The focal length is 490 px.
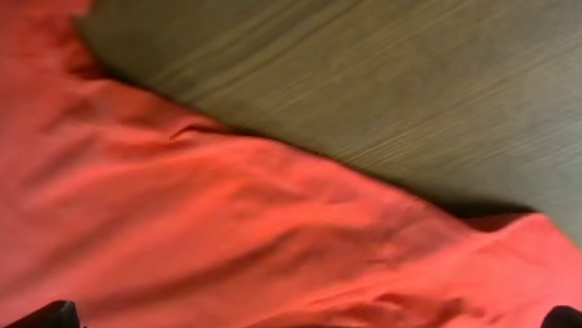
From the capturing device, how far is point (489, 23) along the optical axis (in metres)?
0.249

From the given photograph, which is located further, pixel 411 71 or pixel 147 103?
pixel 147 103

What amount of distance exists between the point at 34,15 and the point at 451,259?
30.6cm

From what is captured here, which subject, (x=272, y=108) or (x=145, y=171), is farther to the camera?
(x=145, y=171)

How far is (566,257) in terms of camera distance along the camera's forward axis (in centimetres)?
27.8

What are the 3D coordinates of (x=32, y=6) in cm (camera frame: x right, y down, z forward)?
(-16.6, -10.1, 31.8)

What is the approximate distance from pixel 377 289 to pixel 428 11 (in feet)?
0.560

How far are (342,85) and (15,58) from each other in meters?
0.222

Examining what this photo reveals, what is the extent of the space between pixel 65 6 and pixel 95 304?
0.217m

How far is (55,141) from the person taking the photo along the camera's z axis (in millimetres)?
346

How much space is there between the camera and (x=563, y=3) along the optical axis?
0.238 metres

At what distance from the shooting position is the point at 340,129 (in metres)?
0.289

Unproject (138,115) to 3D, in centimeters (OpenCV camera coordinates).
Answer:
(-9.9, -3.2, 32.1)

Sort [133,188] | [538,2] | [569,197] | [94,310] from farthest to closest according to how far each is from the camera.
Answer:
1. [94,310]
2. [133,188]
3. [569,197]
4. [538,2]

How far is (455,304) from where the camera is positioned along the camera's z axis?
0.302 m

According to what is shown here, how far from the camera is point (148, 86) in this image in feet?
1.031

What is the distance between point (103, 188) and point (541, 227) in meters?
0.284

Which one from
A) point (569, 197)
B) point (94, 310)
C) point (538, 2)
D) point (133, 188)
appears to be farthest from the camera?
point (94, 310)

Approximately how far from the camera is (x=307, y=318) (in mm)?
337

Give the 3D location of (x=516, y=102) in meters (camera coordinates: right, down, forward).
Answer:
(0.122, -0.033, 0.258)

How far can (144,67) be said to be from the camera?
1.018 feet

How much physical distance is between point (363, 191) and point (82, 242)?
213 millimetres

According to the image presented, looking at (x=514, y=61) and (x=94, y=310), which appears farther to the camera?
(x=94, y=310)
